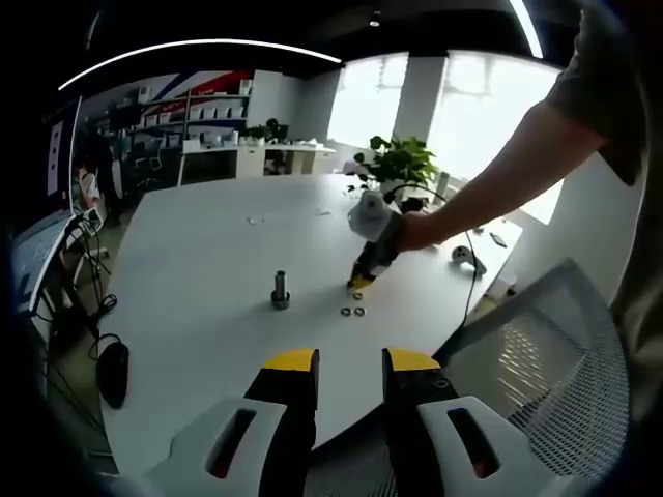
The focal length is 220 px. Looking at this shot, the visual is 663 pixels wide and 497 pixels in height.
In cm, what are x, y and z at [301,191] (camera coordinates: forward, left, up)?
(98.8, 21.4, 29.0)

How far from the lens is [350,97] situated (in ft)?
11.788

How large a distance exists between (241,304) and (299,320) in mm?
109

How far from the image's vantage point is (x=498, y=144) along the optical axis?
184.1 cm

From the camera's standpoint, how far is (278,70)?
13.352ft

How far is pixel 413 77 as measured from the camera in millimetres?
2289

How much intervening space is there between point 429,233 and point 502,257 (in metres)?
0.719

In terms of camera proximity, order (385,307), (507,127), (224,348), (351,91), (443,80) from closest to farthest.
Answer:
(224,348) → (385,307) → (507,127) → (443,80) → (351,91)

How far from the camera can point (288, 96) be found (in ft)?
15.247

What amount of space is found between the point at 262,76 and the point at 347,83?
8.027ft

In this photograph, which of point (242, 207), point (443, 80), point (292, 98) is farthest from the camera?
point (292, 98)

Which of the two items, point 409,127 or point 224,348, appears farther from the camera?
point 409,127

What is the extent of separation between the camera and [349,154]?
3.811m

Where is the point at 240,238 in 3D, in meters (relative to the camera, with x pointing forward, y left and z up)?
(0.535, 0.284, 0.038)

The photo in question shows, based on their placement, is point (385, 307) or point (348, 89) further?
point (348, 89)

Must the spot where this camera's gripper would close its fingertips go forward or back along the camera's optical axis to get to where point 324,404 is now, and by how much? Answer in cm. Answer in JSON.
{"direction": "forward", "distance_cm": 10.8}

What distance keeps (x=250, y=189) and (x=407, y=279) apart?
78.4cm

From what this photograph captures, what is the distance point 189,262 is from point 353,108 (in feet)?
14.063

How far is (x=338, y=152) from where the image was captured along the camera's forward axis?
13.242 feet

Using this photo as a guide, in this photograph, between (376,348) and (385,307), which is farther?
(385,307)

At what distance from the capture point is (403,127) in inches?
106.08

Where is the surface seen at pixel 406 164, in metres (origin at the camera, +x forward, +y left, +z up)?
(0.975, -0.285, 0.428)

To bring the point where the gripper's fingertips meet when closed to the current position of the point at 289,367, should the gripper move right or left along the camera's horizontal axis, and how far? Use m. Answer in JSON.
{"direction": "left", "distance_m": 0.024}

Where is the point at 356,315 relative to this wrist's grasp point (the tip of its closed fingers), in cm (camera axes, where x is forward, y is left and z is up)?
(26.2, -1.9, -6.2)

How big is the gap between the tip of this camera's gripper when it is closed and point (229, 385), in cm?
21.9

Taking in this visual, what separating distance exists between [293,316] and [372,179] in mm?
839

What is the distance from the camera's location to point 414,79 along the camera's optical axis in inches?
90.11
